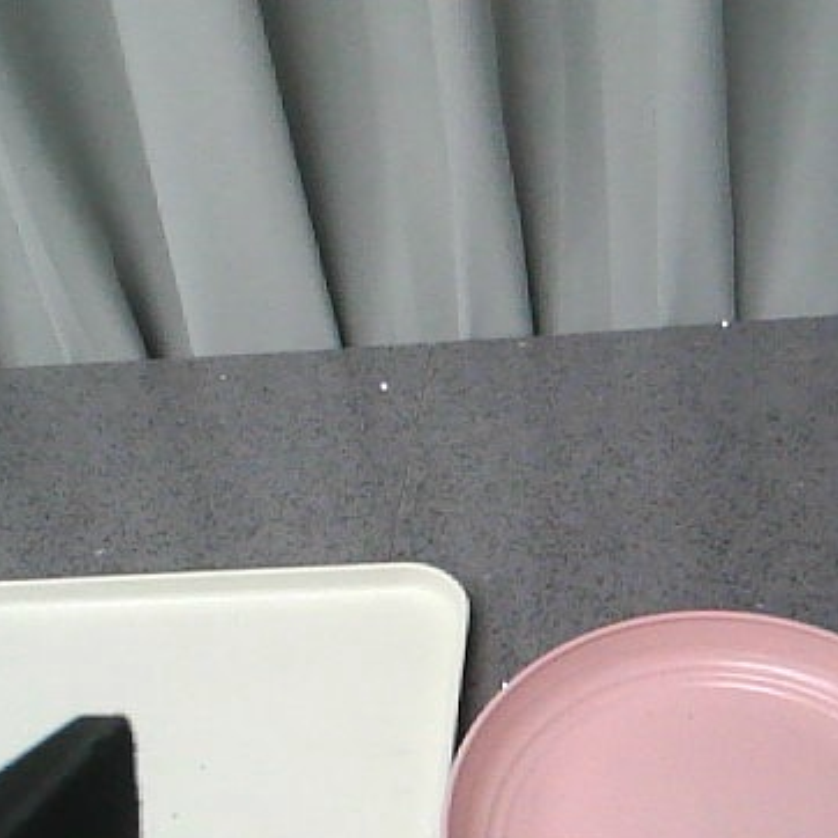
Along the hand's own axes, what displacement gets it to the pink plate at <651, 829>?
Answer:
5.6 cm to the right; 19.1 cm down; 25.4 cm forward
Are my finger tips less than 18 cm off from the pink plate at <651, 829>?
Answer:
nope
